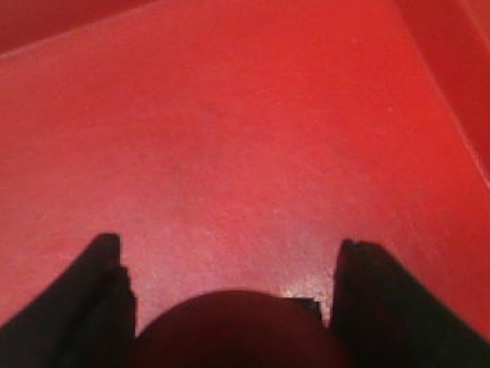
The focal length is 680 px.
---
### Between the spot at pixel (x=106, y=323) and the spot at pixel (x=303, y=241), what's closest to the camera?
Of the two, the spot at pixel (x=106, y=323) and the spot at pixel (x=303, y=241), the one nearest the camera is the spot at pixel (x=106, y=323).

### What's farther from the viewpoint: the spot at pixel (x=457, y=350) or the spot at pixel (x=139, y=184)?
Between the spot at pixel (x=457, y=350) and the spot at pixel (x=139, y=184), the object deeper in the scene is the spot at pixel (x=139, y=184).

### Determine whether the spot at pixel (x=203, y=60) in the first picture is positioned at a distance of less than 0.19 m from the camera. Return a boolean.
False

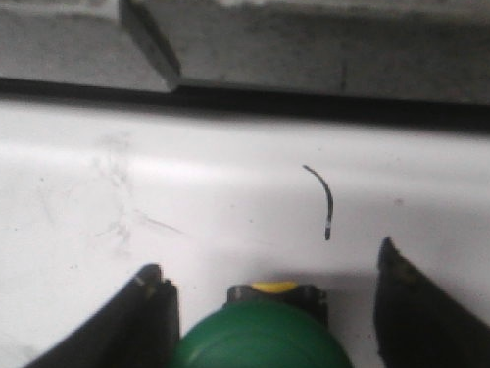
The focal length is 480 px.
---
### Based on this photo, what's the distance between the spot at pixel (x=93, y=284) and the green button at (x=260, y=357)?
Taking depth into account, the spot at pixel (x=93, y=284) and the green button at (x=260, y=357) are 0.103 m apart.

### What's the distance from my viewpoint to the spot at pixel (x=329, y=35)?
From where the picture was taken, the spot at pixel (x=329, y=35) is about 0.099 m away.

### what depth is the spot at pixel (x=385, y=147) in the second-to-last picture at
The spot at pixel (x=385, y=147) in the second-to-last picture sits 0.262 m from the camera.

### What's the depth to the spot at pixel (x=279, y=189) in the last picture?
The spot at pixel (x=279, y=189) in the last picture sits 0.176 m from the camera.

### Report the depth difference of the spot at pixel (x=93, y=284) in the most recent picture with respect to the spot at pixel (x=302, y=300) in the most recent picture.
The extra depth of the spot at pixel (x=93, y=284) in the most recent picture over the spot at pixel (x=302, y=300) in the most recent picture is 0.054 m.

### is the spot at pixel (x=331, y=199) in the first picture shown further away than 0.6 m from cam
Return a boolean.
False

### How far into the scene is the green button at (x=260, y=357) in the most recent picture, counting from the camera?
In camera coordinates, the green button at (x=260, y=357) in the most recent picture has a depth of 0.091 m.

